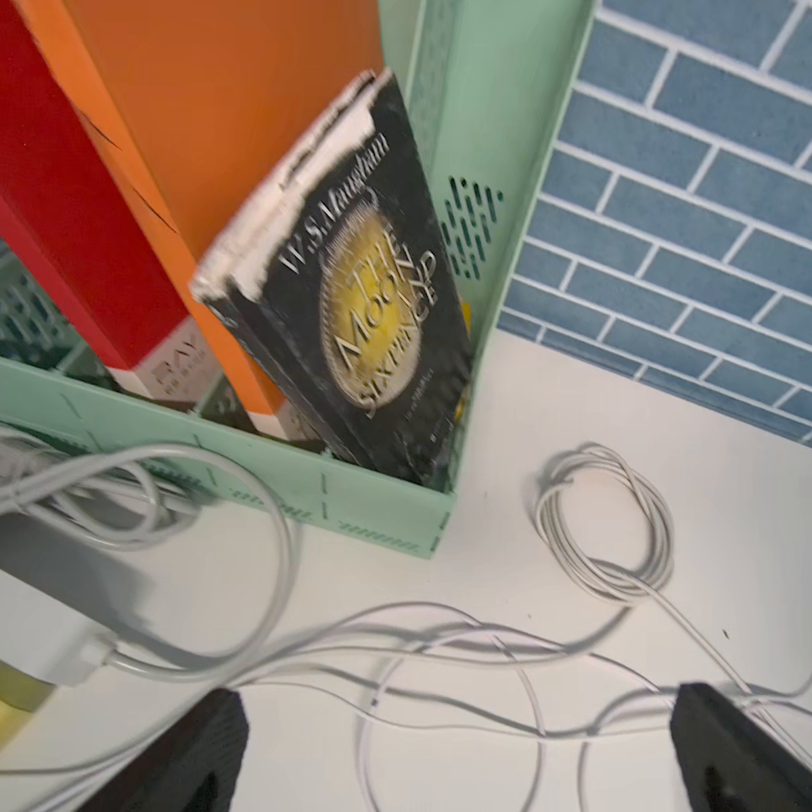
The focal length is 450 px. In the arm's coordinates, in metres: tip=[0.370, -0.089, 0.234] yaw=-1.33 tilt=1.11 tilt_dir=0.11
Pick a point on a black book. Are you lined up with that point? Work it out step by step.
Black book: at (327, 280)
Spot straight below the gripper: (370, 743)
Gap right in the image ≈ -0.055 m
Gap up in the image ≈ 0.170 m
Image right, in the arm's axes = (cos(yaw), sin(yaw)) = (cos(-1.33), sin(-1.33)) = (0.238, -0.971)
Image up, in the arm's axes = (-sin(yaw), cos(yaw)) = (0.971, 0.238)
Move = gap right × image right + gap up × image up = -0.055 × (0.238, -0.971) + 0.170 × (0.971, 0.238) = (0.152, 0.094) m
Target = tip + move = (0.370, -0.089) + (0.152, 0.094) = (0.522, 0.005) m
Length of the move = √(0.152² + 0.094²) = 0.179 m
Lined up (within 0.02 m)? 0.179 ≥ 0.02, so no
